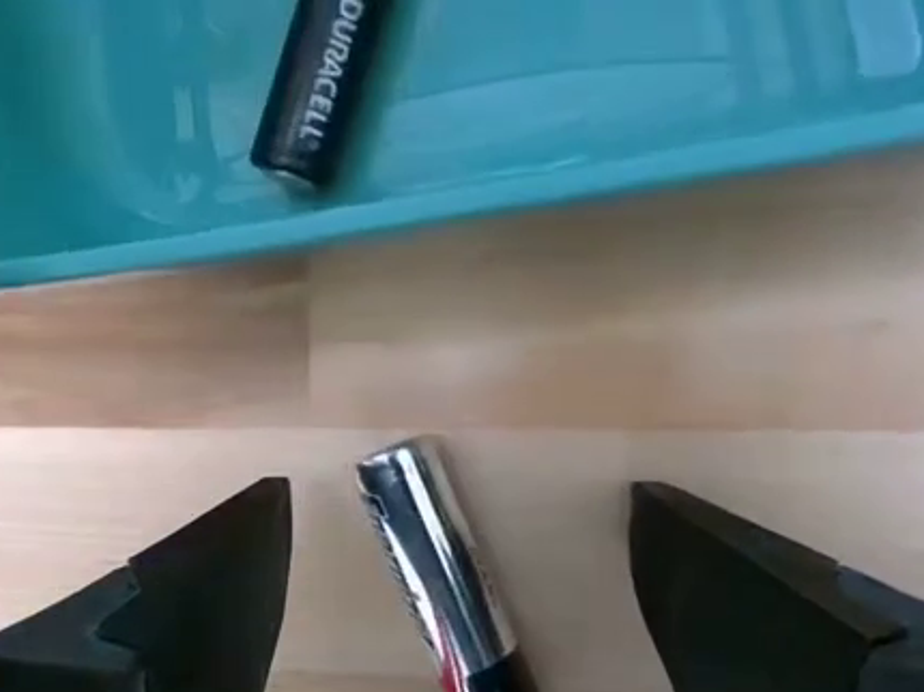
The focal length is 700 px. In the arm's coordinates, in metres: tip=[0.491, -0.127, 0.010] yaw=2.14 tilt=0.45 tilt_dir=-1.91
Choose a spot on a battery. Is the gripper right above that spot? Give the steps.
Battery: at (405, 482)
Going straight down, the gripper lands at: (460, 506)
Error right in the image: about -0.008 m
Error up in the image: about 0.004 m
Image right, in the arm's axes = (cos(yaw), sin(yaw)) = (cos(2.14), sin(2.14)) = (-0.539, 0.842)
Image up, in the arm's axes = (-sin(yaw), cos(yaw)) = (-0.842, -0.539)
Move = error right * image right + error up * image up = -0.008 * (-0.539, 0.842) + 0.004 * (-0.842, -0.539) = (0.001, -0.009) m
New position = tip + move = (0.491, -0.127) + (0.001, -0.009) = (0.492, -0.136) m
Distance to move = sqrt(0.001^2 + (-0.009)^2) = 0.009 m
Lined up (within 0.02 m)? 0.009 < 0.02, so yes
